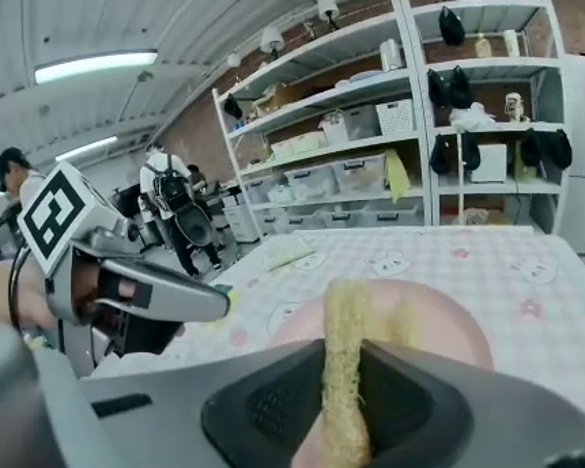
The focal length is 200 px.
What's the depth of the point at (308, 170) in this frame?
About 1713 mm.
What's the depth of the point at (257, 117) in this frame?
About 1892 mm.
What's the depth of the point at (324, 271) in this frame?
About 409 mm.
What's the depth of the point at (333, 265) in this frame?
About 414 mm.
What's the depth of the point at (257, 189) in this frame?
About 2285 mm.
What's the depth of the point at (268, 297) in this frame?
About 392 mm.
